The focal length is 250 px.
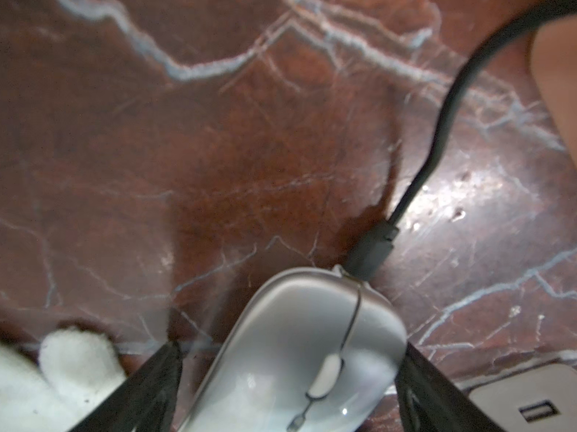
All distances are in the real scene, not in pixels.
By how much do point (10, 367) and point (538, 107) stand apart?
182 millimetres

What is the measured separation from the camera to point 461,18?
52 millimetres

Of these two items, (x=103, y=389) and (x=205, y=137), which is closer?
(x=205, y=137)

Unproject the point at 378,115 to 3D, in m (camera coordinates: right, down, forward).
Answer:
(0.022, -0.023, 0.061)

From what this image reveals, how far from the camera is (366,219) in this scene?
0.242 feet

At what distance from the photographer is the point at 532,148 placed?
0.07 m

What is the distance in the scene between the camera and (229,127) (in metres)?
0.06

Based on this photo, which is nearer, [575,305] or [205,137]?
[205,137]

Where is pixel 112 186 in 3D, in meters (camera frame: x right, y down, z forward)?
(-0.047, -0.007, 0.065)

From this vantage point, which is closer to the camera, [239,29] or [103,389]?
[239,29]

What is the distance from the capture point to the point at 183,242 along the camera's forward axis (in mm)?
74

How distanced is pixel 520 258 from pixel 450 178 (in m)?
0.04

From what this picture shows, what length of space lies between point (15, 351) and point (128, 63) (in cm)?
10.9

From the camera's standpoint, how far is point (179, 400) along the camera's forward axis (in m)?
0.11

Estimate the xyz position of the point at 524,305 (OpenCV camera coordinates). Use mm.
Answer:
(89, 32, 94)

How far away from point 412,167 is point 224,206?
0.173 feet

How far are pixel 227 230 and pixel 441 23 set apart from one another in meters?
0.07

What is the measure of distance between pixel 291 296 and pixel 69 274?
71 millimetres

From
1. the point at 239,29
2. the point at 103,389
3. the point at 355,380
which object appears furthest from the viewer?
the point at 103,389

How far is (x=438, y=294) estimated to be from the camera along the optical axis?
3.52 inches

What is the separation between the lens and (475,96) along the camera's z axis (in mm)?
60

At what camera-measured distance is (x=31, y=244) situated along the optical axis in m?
0.07

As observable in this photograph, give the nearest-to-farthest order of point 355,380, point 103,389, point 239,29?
point 239,29
point 355,380
point 103,389
